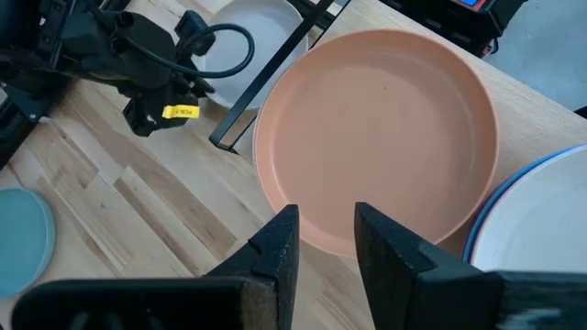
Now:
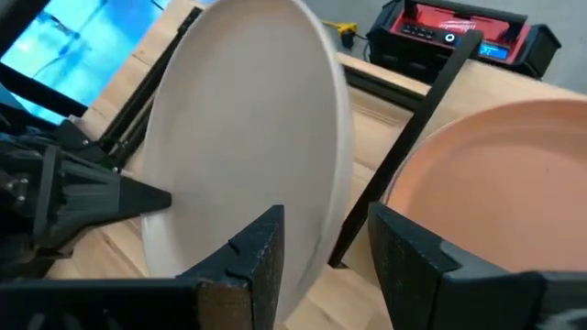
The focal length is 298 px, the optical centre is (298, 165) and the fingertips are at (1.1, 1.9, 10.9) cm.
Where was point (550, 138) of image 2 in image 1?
[394, 63]
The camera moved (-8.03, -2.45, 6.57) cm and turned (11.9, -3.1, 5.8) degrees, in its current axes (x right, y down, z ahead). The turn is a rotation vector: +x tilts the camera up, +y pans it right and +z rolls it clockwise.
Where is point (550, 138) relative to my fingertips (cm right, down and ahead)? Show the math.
In image 1: (394, 63)
Lens distortion: small
Without the rotation = (394, 63) rotated by (-11.9, 3.1, -5.8) degrees = (399, 118)
Parallax in x = 399 − 550 = -151 px
Pixels from centre = 399 − 298 = 101 px
Depth = (focal length × move right − pixels from centre × move ahead) / parallax = (298 × (-8.03) − 101 × 6.57) / (-151) = (-2392.94 − 663.57) / (-151) = -3056.51 / (-151) = 20.2 cm
Right of the camera ≈ 17.3 cm
Down from the camera ≈ -1.8 cm
Offset = (right, down, depth) − fingertips = (17.3, -1.8, 20.2) − (1.1, 1.9, 10.9) = (16.2, -3.7, 9.3) cm
Between the fingers? no
